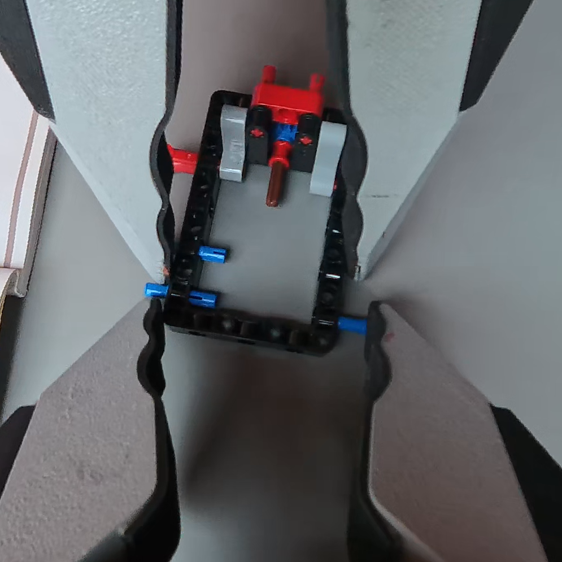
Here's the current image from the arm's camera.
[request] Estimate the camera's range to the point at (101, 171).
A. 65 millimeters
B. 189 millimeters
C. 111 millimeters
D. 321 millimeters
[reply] C. 111 millimeters
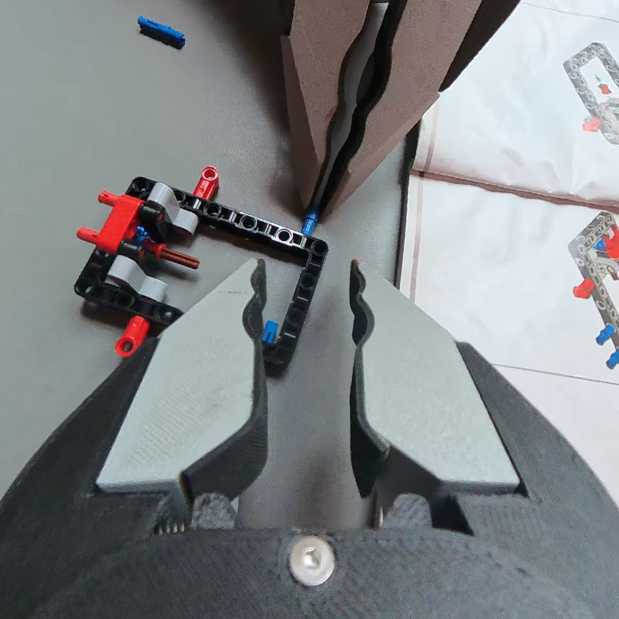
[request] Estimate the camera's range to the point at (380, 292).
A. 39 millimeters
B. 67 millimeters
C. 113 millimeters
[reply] C. 113 millimeters
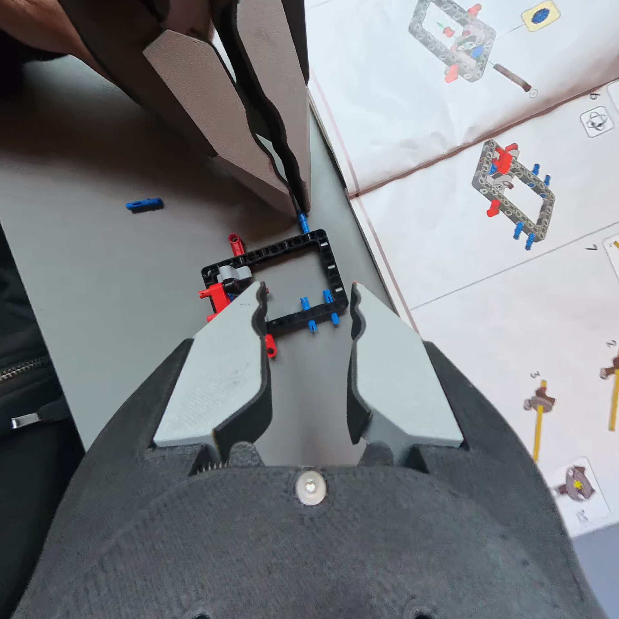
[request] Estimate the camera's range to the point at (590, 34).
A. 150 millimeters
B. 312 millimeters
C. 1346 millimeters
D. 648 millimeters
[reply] A. 150 millimeters
